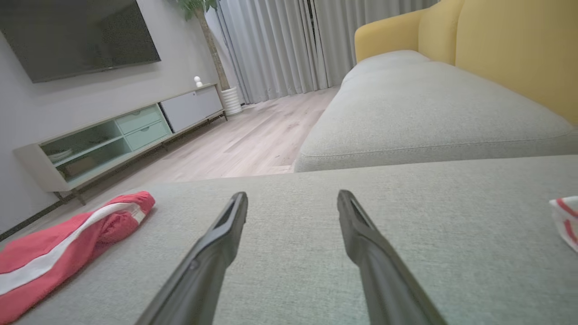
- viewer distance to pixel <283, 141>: 1.68m.
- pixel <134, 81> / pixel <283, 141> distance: 1.77m.
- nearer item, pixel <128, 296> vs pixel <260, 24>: Pixel <128, 296>.
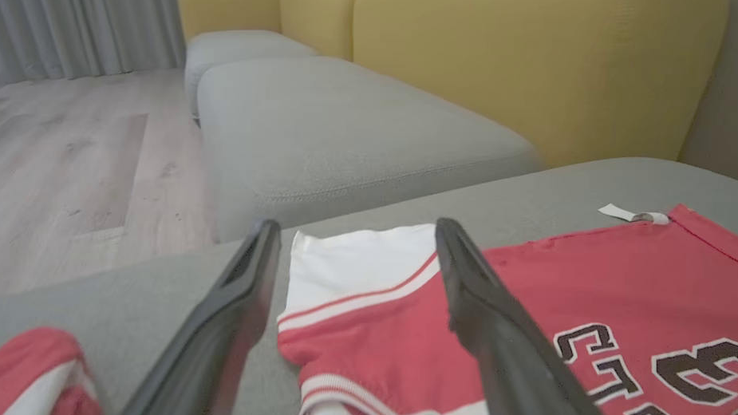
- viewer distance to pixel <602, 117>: 0.68m.
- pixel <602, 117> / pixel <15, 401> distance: 0.81m.
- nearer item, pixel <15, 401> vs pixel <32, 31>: Pixel <15, 401>.
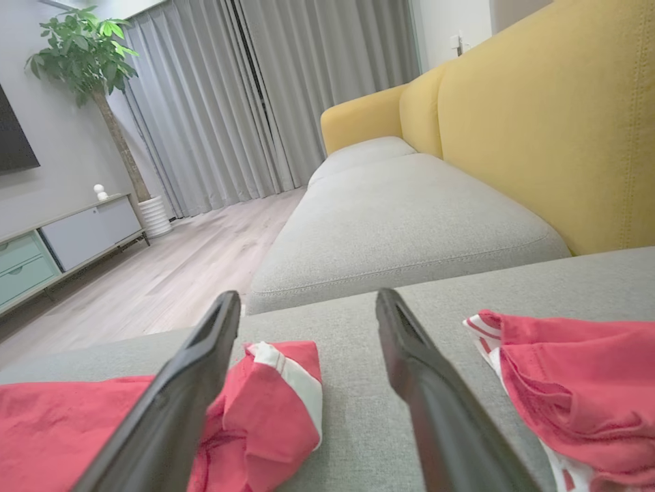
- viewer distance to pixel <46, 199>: 2.39m.
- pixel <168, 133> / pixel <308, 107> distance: 1.55m.
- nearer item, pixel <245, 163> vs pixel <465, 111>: Pixel <465, 111>.
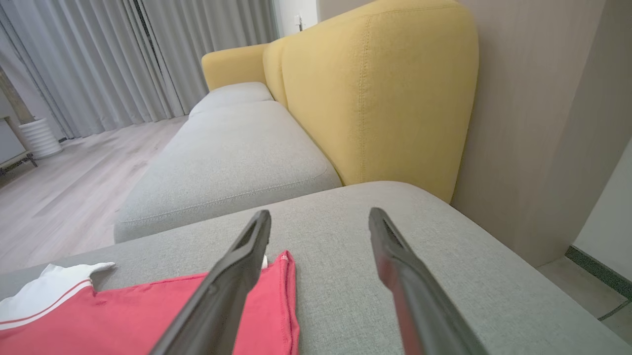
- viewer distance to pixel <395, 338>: 0.22m.
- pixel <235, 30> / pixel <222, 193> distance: 3.23m.
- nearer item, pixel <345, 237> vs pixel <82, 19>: Pixel <345, 237>.
